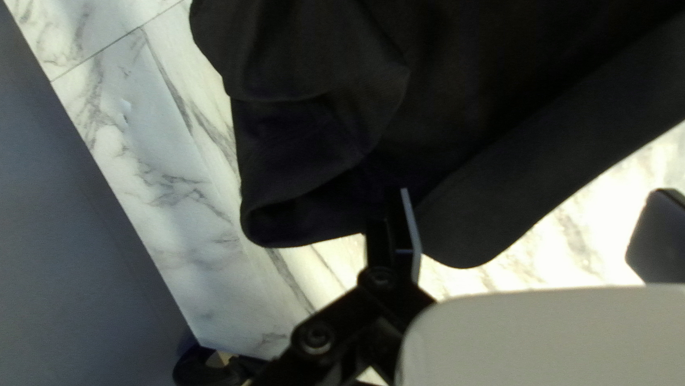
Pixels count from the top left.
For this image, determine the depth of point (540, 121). approximately 16.5 cm
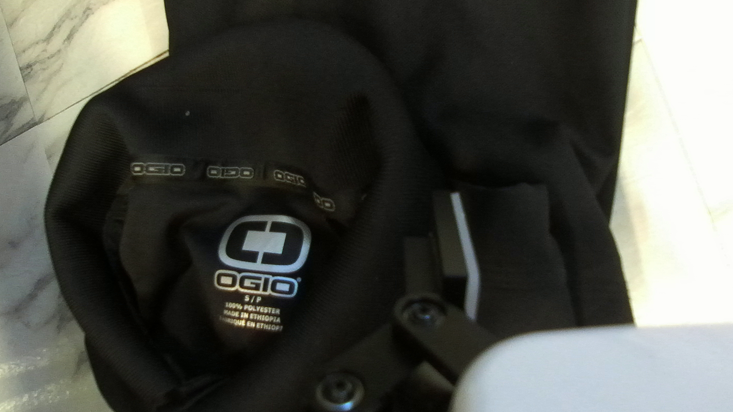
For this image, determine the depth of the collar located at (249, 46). approximately 21.4 cm
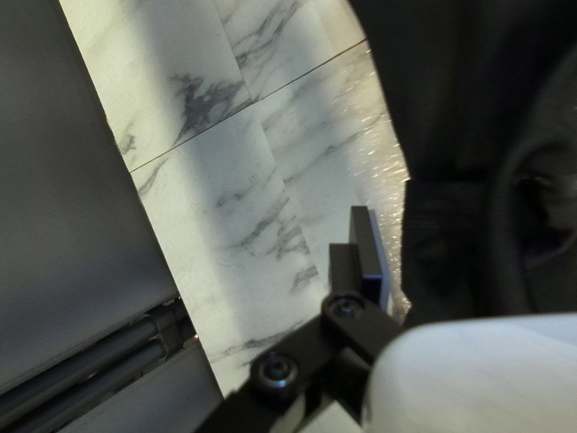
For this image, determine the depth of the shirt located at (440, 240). approximately 22.9 cm
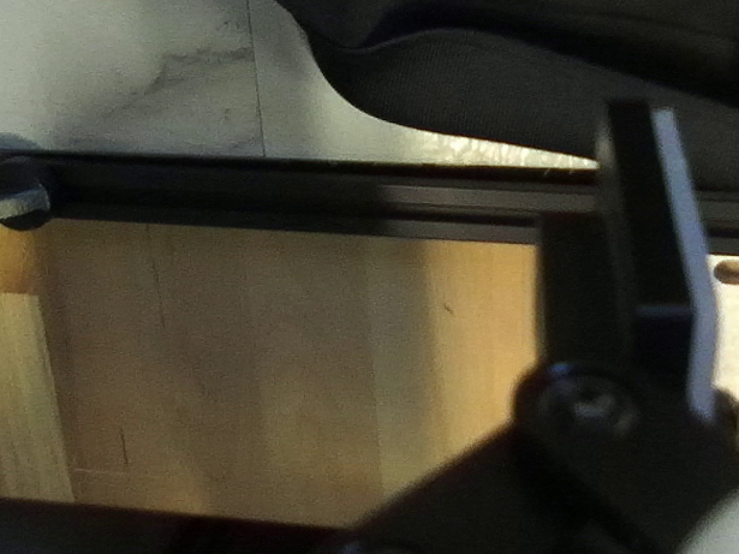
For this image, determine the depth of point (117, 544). approximately 80.0 cm
